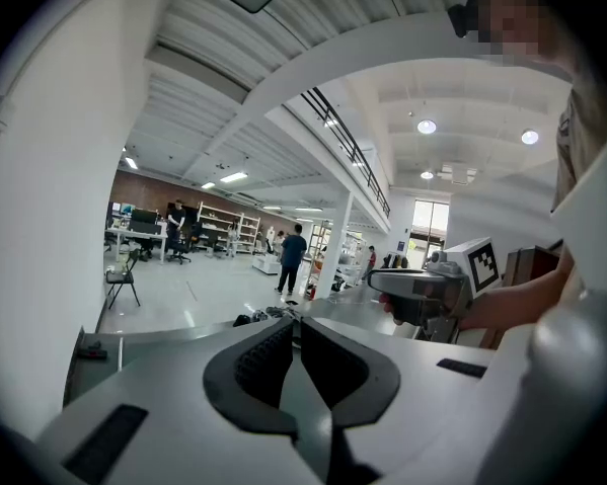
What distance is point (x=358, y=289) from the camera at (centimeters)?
465.7 centimeters
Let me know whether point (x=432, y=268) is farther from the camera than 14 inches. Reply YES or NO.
NO
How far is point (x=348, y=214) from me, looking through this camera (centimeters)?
326.9 centimeters
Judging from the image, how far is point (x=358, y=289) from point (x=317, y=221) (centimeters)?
293.6 centimeters
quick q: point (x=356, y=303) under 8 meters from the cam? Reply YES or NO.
YES
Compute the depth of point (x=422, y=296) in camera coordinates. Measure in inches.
6.8 inches
